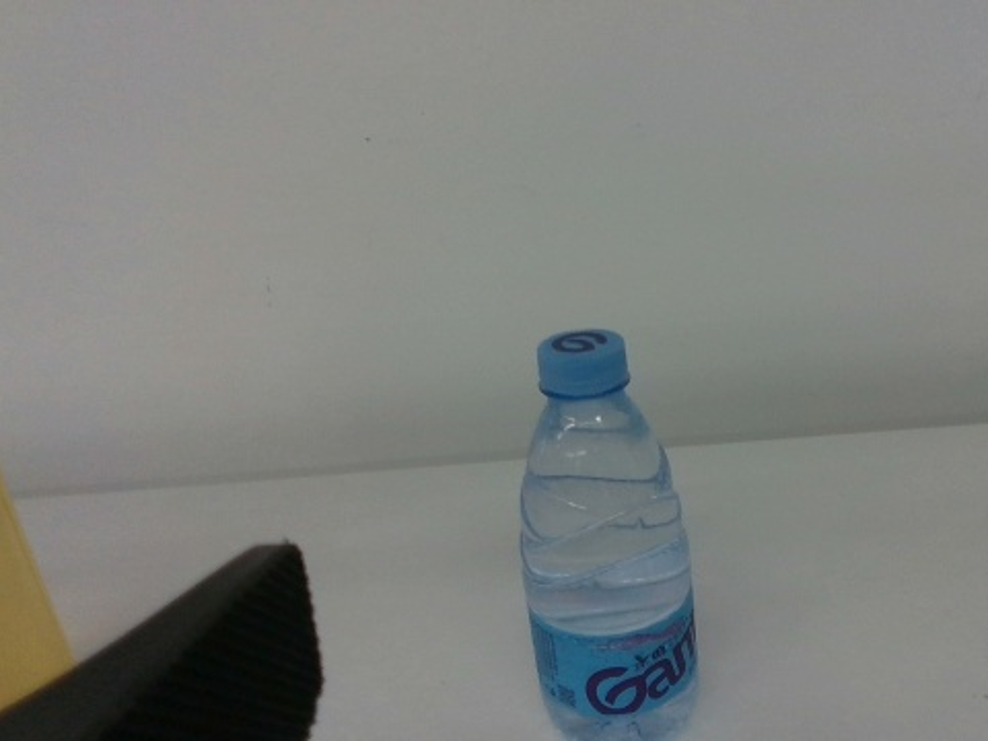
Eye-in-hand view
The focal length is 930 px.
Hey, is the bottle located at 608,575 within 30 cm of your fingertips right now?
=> Yes
